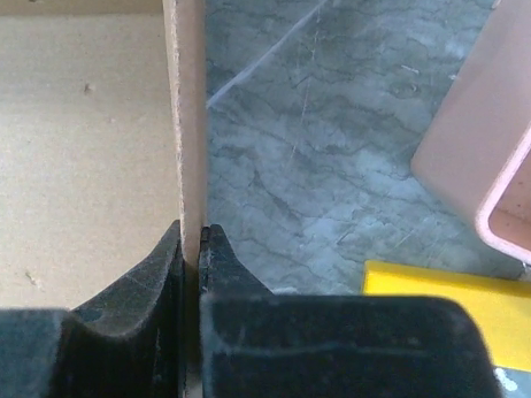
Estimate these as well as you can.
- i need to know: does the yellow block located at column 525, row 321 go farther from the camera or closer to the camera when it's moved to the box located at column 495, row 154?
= closer
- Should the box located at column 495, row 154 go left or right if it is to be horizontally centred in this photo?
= left
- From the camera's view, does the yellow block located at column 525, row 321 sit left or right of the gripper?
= right
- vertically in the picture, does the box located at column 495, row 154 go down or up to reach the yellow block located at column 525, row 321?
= down
